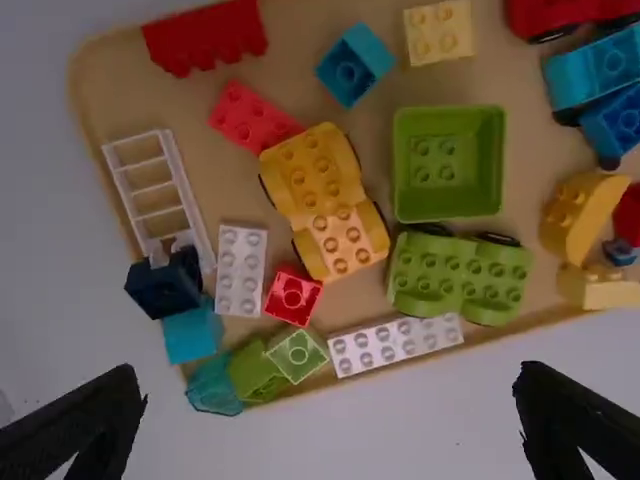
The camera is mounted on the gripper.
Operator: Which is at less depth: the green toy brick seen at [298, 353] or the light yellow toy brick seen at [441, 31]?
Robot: The light yellow toy brick
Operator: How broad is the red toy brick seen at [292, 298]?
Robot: 3.1 cm
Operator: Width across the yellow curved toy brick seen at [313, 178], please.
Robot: 5.0 cm
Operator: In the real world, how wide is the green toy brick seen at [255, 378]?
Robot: 3.0 cm
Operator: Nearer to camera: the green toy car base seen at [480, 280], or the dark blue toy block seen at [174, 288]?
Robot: The dark blue toy block
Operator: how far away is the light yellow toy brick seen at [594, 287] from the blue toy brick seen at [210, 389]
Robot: 26.9 cm
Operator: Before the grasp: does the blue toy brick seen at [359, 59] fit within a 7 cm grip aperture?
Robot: Yep
